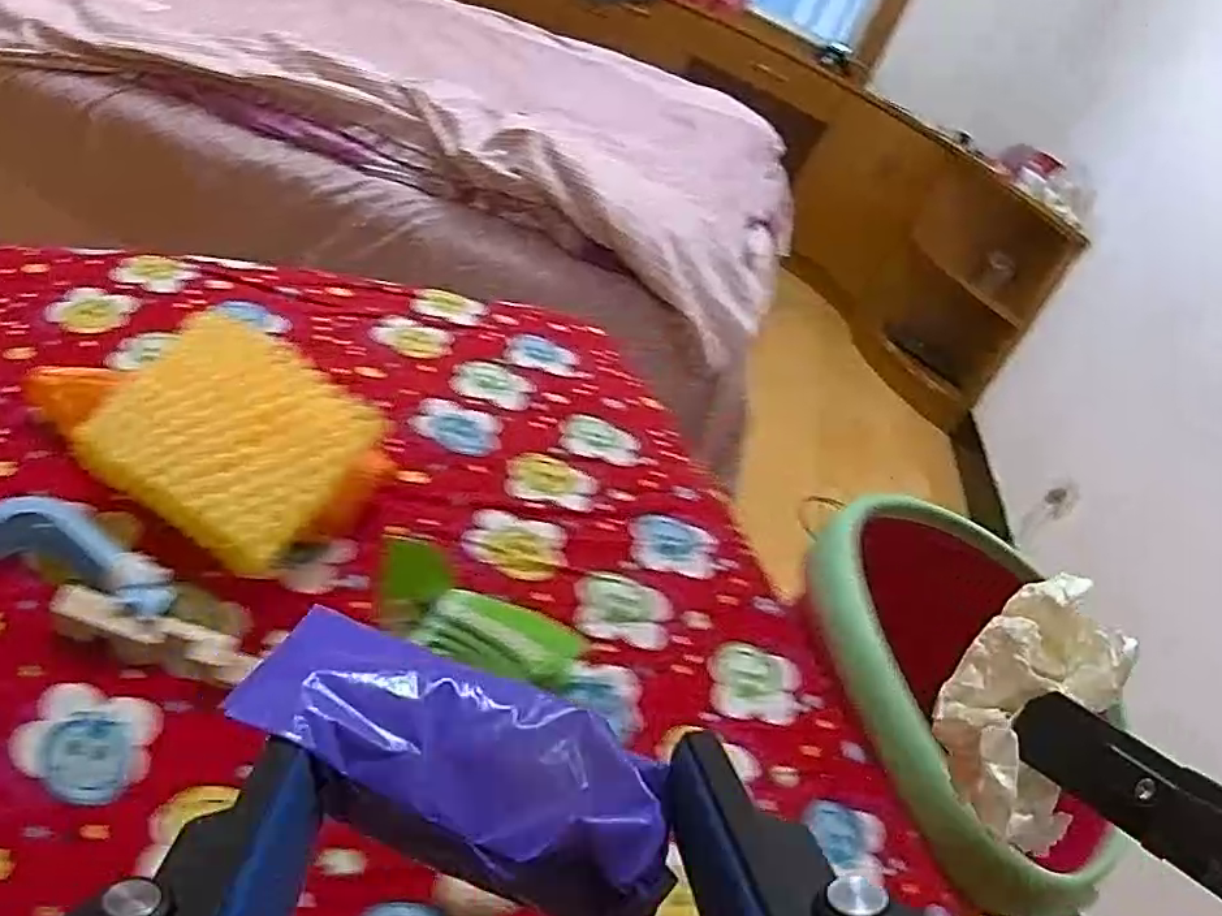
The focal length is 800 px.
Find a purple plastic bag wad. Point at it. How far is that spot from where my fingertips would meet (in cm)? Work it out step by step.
Where the fingertips would meet: pixel (504, 748), depth ≈ 13.1 cm
Purple plastic bag wad: pixel (489, 780), depth ≈ 11.1 cm
Forward = object depth - fingertip depth = 11.1 - 13.1 = -2.0 cm
Right of the fingertips ≈ -0.2 cm
Down from the fingertips ≈ -0.1 cm
Total distance = √(forward² + right² + down²) = √((-2.0)² + (-0.2)² + (-0.1)²) = 2.0 cm
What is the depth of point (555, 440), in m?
0.374
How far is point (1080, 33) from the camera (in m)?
2.089
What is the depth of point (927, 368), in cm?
234.7
